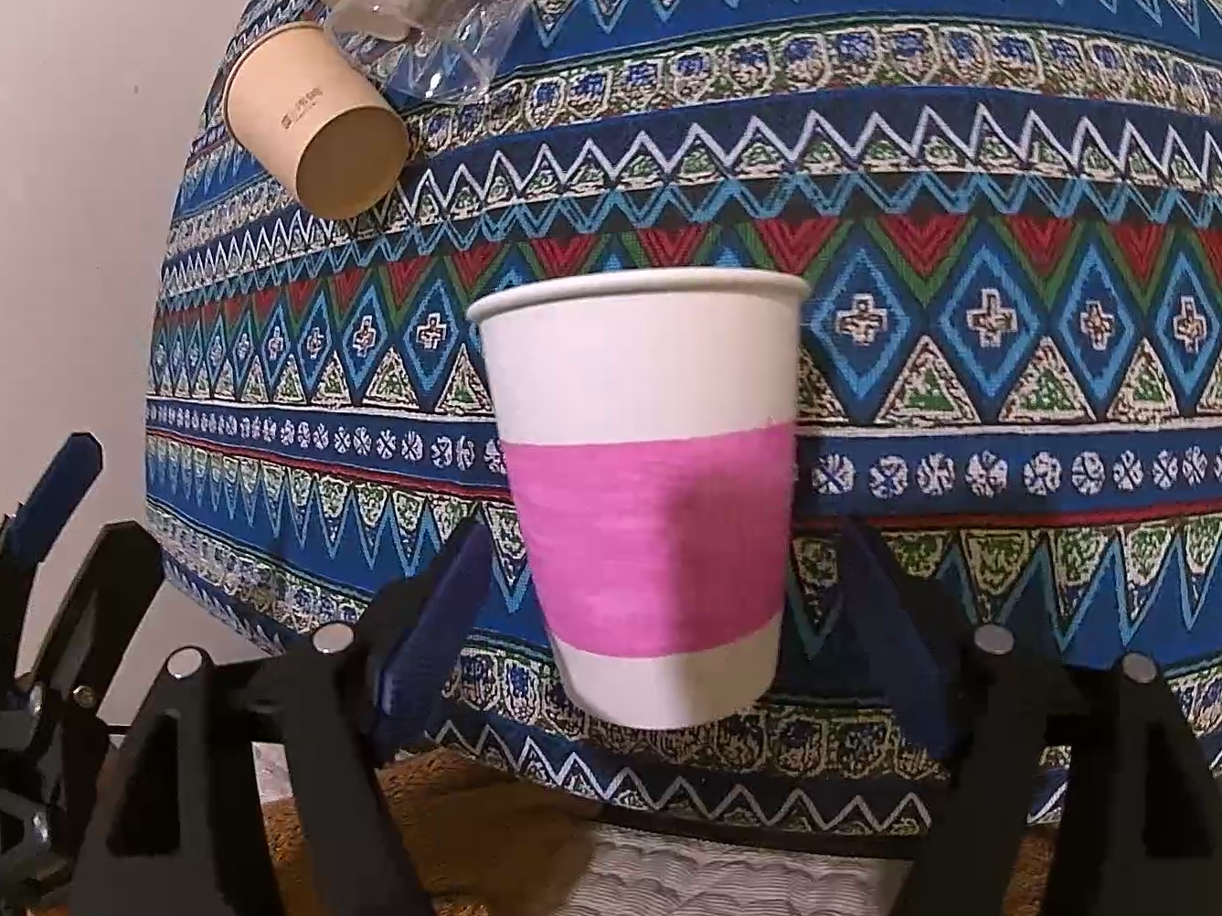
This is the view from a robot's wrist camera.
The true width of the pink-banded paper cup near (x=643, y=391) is 5.5 cm.
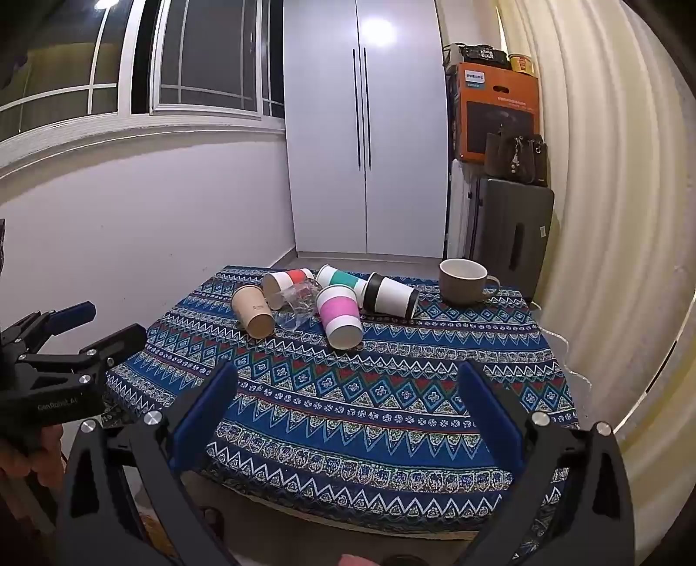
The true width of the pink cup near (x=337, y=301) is 6.0 cm.
